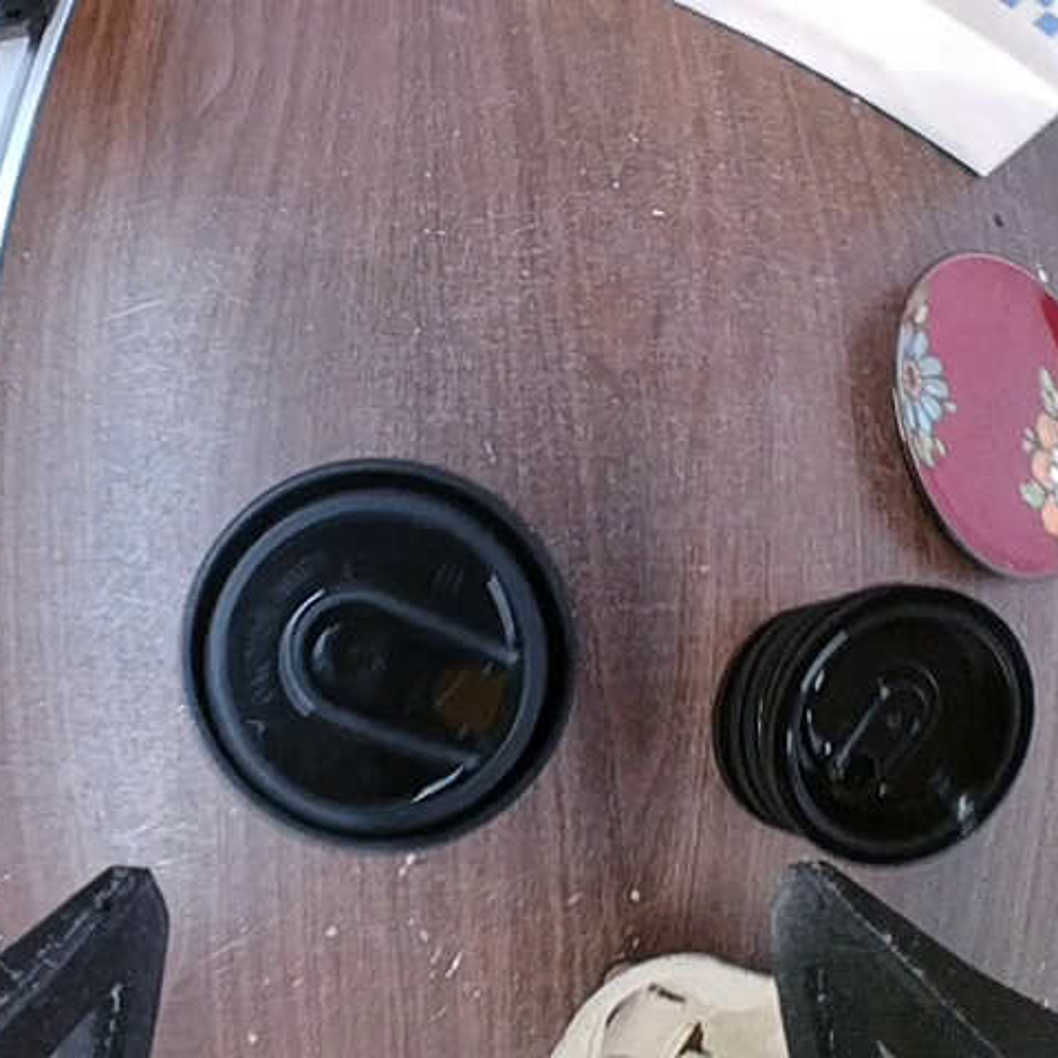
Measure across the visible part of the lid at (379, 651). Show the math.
Physical size: about 8.2 cm
Edge pixels: (379, 461), (379, 843)
Size in pixels = 843 - 461 = 382 px
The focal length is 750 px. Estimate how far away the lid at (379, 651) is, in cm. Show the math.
Distance from the camera = focal length * physical size / size in pixels = 750 * 8.2 / 382 = 16.1 cm
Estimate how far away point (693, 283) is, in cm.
29.1
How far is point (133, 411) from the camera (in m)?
0.272
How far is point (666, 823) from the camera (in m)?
0.269
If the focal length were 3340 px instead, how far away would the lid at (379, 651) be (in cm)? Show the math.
Distance from the camera = focal length * physical size / size in pixels = 3340 * 8.2 / 382 = 71.7 cm
